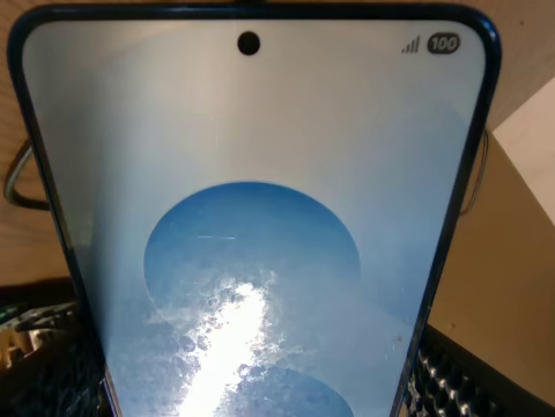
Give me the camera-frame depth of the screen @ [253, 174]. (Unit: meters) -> Around 0.069 m
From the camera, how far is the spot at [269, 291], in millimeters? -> Around 80 mm
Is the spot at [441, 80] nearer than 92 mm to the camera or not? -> Yes
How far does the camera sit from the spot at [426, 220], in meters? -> Around 0.073 m
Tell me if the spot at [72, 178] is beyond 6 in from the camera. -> No
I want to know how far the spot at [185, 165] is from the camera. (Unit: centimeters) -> Around 6.8 cm
